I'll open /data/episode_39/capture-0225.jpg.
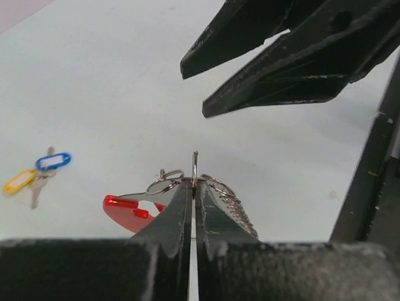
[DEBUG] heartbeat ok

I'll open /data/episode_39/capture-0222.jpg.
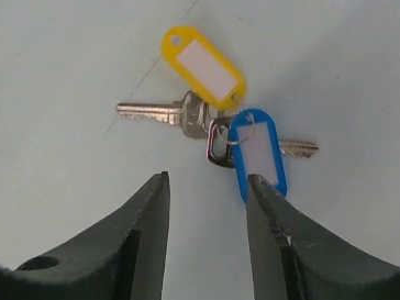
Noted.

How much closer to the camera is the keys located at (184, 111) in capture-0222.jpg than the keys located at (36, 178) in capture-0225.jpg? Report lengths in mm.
204 mm.
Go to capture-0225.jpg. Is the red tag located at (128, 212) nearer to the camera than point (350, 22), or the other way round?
Point (350, 22).
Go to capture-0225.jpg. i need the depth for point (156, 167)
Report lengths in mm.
~440 mm.
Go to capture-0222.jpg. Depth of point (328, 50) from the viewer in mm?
~219 mm.
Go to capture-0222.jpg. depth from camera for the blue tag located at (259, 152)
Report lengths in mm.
~206 mm.
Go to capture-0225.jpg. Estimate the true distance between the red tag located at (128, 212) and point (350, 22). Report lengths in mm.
~149 mm.
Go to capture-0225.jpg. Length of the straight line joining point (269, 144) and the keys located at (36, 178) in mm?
~351 mm.
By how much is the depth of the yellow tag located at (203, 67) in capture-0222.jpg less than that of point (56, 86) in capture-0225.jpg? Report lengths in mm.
306 mm.
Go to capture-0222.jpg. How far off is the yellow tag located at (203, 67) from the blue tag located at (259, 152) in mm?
~50 mm.
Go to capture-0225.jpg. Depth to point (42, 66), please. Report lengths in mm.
~544 mm.
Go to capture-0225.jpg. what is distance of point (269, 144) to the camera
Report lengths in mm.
~471 mm.
